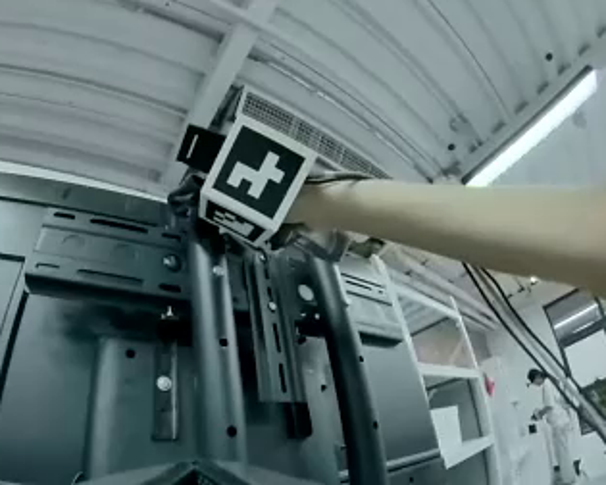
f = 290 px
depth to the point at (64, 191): 18in
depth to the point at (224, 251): 14in
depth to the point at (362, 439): 13in
